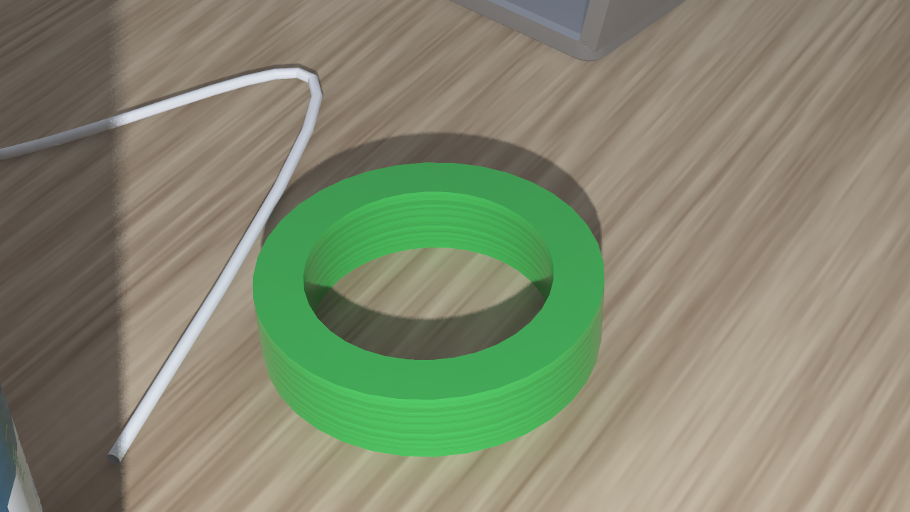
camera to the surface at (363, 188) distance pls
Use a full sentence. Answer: In camera coordinates, the surface at (363, 188) has a depth of 46.9 centimeters.
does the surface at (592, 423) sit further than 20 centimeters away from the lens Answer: Yes
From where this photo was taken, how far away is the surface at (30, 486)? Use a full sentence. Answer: The estimated depth of the surface at (30, 486) from the camera is 27.4 centimeters.
